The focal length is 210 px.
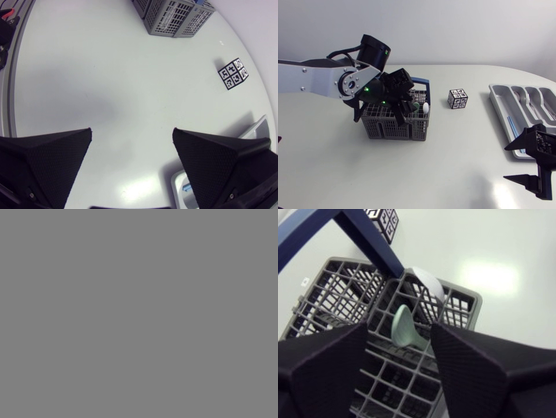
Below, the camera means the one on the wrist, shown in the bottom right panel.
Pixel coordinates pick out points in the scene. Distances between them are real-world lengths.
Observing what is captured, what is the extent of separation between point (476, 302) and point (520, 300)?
0.477 feet

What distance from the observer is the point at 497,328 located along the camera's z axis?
249 millimetres

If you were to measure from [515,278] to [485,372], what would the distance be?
248 mm

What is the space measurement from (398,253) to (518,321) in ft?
0.680

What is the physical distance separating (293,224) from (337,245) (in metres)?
0.326

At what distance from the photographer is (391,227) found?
33.2 centimetres

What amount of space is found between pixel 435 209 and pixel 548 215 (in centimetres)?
20.9

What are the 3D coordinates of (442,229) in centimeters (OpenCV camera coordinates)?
(4.4, -13.4, 32.7)

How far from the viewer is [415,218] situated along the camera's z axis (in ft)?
1.154

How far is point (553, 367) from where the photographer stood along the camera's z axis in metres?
0.044

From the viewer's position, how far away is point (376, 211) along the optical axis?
295 mm

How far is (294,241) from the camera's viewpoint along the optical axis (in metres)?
0.072

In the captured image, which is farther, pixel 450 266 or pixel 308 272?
pixel 308 272

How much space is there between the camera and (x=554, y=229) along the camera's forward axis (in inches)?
10.94

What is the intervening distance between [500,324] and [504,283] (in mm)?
57

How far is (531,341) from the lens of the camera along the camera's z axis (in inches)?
9.13

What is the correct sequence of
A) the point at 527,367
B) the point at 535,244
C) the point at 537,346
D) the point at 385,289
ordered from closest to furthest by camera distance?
1. the point at 527,367
2. the point at 385,289
3. the point at 537,346
4. the point at 535,244

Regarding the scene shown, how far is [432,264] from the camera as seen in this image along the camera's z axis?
1.003 feet

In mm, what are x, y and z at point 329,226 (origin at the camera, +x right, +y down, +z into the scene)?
(-190, -183, 404)

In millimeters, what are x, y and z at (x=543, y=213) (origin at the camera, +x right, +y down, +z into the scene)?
(227, -161, 295)

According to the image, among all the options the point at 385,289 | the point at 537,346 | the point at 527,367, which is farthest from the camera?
the point at 537,346

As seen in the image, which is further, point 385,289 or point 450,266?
point 450,266

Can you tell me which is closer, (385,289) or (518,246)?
(385,289)
